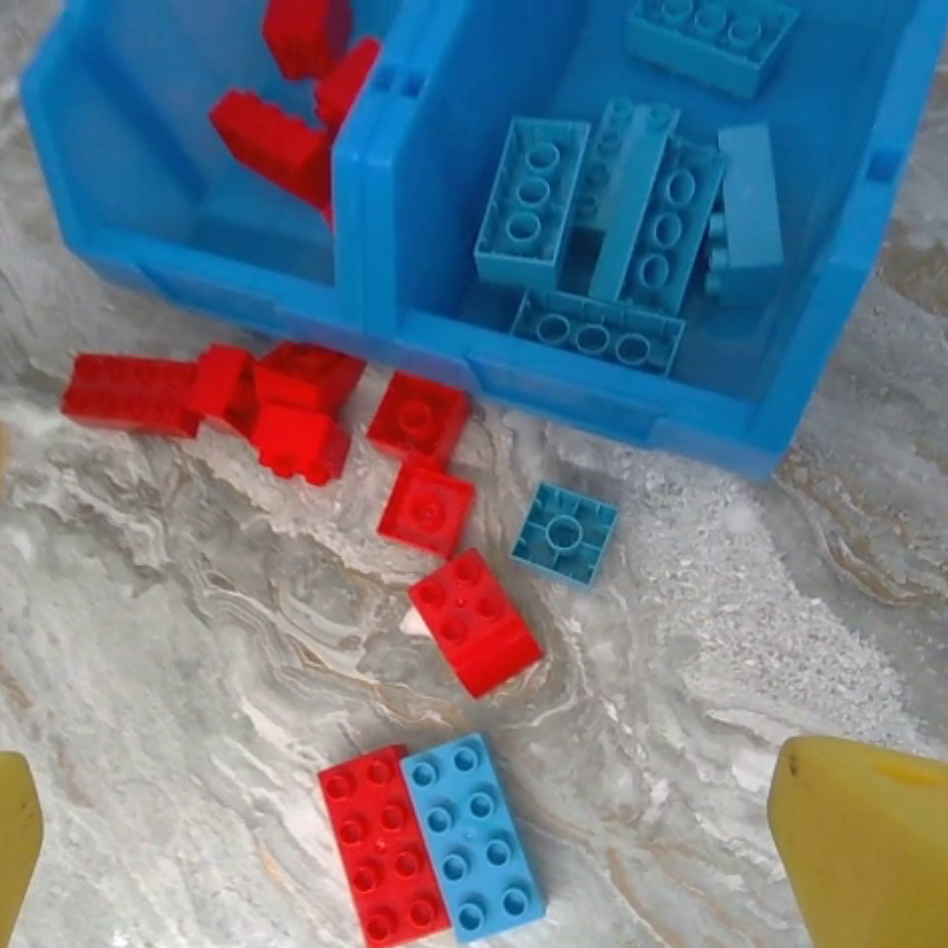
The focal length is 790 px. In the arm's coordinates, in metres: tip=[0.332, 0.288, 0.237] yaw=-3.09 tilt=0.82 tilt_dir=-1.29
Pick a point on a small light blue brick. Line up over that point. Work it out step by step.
Small light blue brick: pixel (494, 894)
Where the gripper would land: (546, 771)
Offset right in the picture ≈ -0.019 m
Offset up in the picture ≈ -0.039 m
Picture right, in the arm's axes = (cos(yaw), sin(yaw)) = (cos(-3.09), sin(-3.09)) = (-0.999, -0.052)
Picture up, in the arm's axes = (-sin(yaw), cos(yaw)) = (0.052, -0.999)
Move = offset right * picture right + offset up * picture up = -0.019 * (-0.999, -0.052) + (-0.039) * (0.052, -0.999) = (0.017, 0.040) m
Target = tip + move = (0.332, 0.288) + (0.017, 0.040) = (0.349, 0.328) m
Length of the move = sqrt(0.017^2 + 0.040^2) = 0.043 m
Lined up already (within 0.02 m)? 0.043 >= 0.02, so no
